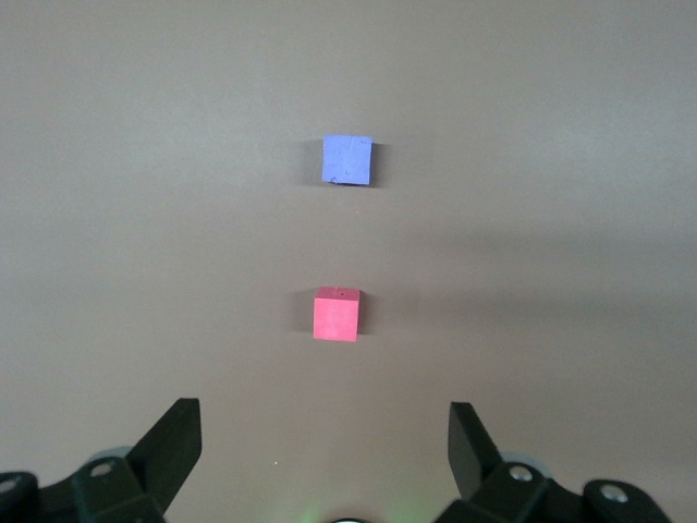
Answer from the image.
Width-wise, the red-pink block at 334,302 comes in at 6.0 cm.
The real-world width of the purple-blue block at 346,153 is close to 5.8 cm.
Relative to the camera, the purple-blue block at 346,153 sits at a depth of 53.5 cm.
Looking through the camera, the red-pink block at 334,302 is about 57.4 cm away.
